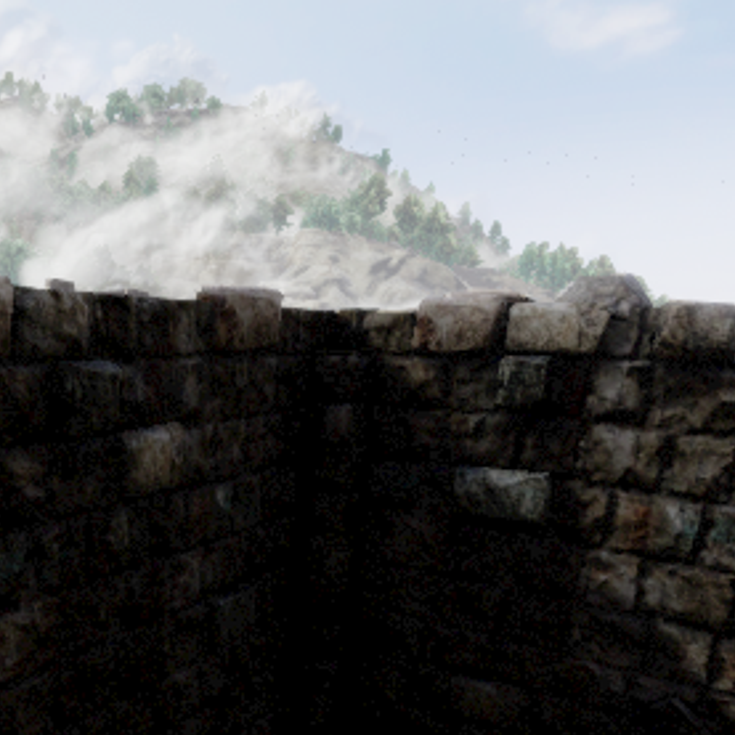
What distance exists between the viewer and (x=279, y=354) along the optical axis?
6.41 meters

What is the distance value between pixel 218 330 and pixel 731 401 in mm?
3396

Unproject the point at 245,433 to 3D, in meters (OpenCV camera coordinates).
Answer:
(-0.86, 0.45, 5.99)

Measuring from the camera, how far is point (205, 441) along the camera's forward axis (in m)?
5.50

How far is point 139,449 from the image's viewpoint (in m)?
4.73

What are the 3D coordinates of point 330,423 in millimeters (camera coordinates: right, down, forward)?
(-306, 439, 6855)

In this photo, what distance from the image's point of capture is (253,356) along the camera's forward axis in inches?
237

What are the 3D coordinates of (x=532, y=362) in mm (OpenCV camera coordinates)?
(1137, 2, 6638)

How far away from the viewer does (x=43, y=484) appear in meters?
4.10

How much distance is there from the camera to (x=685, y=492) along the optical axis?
629cm

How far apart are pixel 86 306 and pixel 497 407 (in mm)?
3417

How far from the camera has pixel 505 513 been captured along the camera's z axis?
6612 millimetres

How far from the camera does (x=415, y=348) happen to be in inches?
276

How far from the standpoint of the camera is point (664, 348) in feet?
20.7
